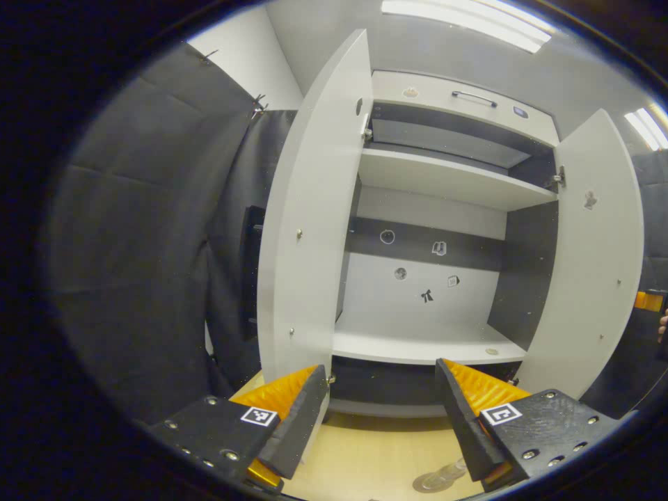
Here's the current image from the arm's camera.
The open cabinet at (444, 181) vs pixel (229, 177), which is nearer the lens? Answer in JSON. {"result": "open cabinet at (444, 181)"}
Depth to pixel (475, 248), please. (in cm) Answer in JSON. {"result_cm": 59.5}
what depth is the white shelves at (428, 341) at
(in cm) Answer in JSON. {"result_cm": 47.8}
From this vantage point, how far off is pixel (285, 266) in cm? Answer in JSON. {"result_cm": 17.3}
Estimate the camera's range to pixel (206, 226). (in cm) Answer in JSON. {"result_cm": 88.8}
